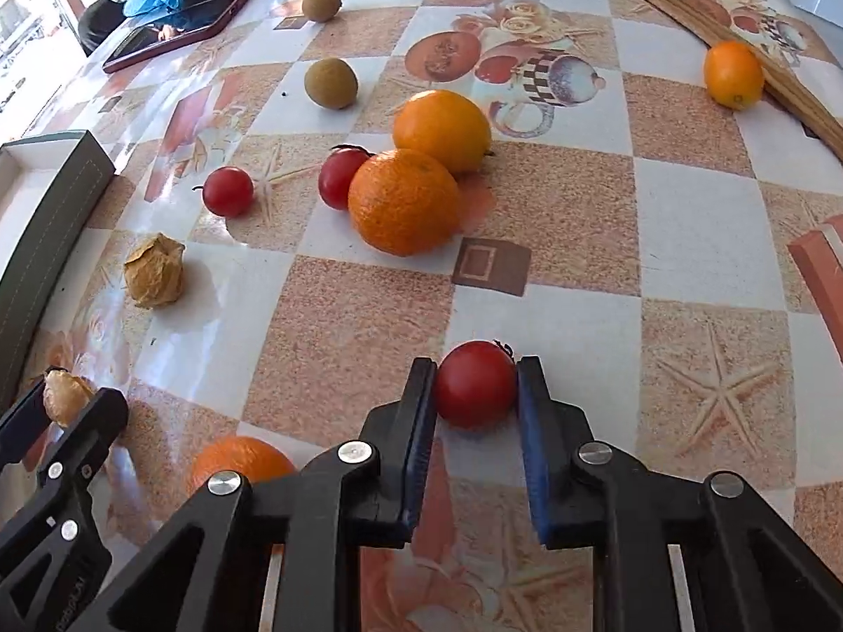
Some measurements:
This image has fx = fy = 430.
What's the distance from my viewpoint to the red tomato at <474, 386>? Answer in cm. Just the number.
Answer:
10.9
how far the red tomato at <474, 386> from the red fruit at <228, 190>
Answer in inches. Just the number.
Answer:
5.0
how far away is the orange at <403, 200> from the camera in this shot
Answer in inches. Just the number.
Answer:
5.2
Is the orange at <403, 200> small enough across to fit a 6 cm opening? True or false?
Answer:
True
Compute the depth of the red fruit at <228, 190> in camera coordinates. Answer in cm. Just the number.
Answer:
15.6
